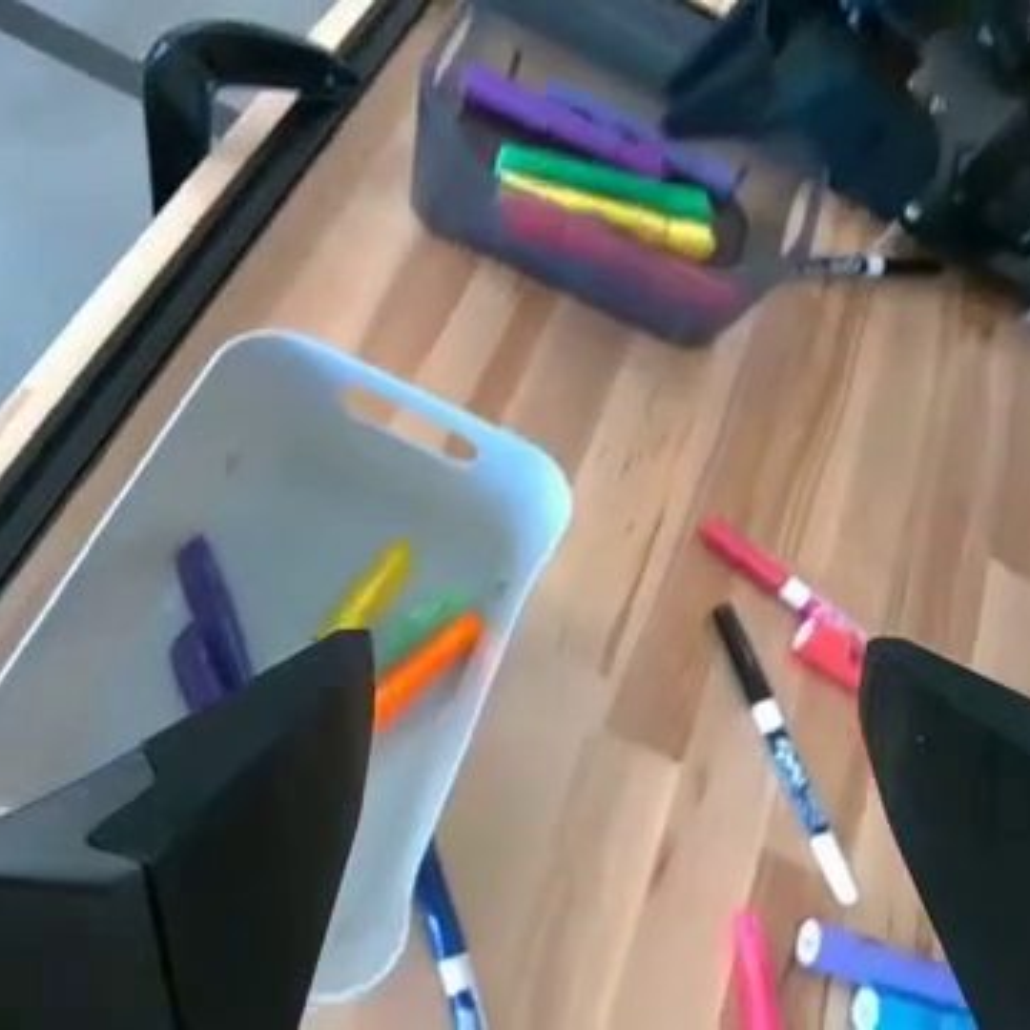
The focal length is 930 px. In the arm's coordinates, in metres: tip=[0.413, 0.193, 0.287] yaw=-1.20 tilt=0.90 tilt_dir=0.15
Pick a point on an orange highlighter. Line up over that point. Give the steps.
Orange highlighter: at (410, 676)
Where the gripper would land: (402, 924)
Offset right in the picture ≈ -0.001 m
Offset up in the picture ≈ 0.093 m
Picture right, in the arm's axes = (cos(yaw), sin(yaw)) = (cos(-1.20), sin(-1.20)) = (0.362, -0.932)
Picture up, in the arm's axes = (-sin(yaw), cos(yaw)) = (0.932, 0.362)
Move = offset right * picture right + offset up * picture up = -0.001 * (0.362, -0.932) + 0.093 * (0.932, 0.362) = (0.086, 0.035) m
Goal = tip + move = (0.413, 0.193) + (0.086, 0.035) = (0.499, 0.228) m
Distance to move = sqrt(0.086^2 + 0.035^2) = 0.093 m
Lined up before the move (within 0.02 m)? 0.093 >= 0.02, so no
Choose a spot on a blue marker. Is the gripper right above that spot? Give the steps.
Blue marker: at (447, 962)
Where the gripper would land: (402, 924)
Offset right in the picture ≈ 0.021 m
Offset up in the picture ≈ -0.009 m
Picture right, in the arm's axes = (cos(yaw), sin(yaw)) = (cos(-1.20), sin(-1.20)) = (0.362, -0.932)
Picture up, in the arm's axes = (-sin(yaw), cos(yaw)) = (0.932, 0.362)
Move = offset right * picture right + offset up * picture up = 0.021 * (0.362, -0.932) + (-0.009) * (0.932, 0.362) = (-0.001, -0.023) m
Goal = tip + move = (0.413, 0.193) + (-0.001, -0.023) = (0.412, 0.170) m
Distance to move = sqrt((-0.001)^2 + (-0.023)^2) = 0.023 m
Lined up (within 0.02 m)? 0.023 >= 0.02, so no
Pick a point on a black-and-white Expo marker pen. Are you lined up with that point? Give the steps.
Black-and-white Expo marker pen: at (765, 713)
Where the gripper would land: (402, 924)
Offset right in the picture ≈ 0.157 m
Offset up in the picture ≈ 0.094 m
Picture right, in the arm's axes = (cos(yaw), sin(yaw)) = (cos(-1.20), sin(-1.20)) = (0.362, -0.932)
Picture up, in the arm's axes = (-sin(yaw), cos(yaw)) = (0.932, 0.362)
Move = offset right * picture right + offset up * picture up = 0.157 * (0.362, -0.932) + 0.094 * (0.932, 0.362) = (0.144, -0.112) m
Goal = tip + move = (0.413, 0.193) + (0.144, -0.112) = (0.557, 0.081) m
Distance to move = sqrt(0.144^2 + (-0.112)^2) = 0.182 m
Lined up (within 0.02 m)? 0.182 >= 0.02, so no
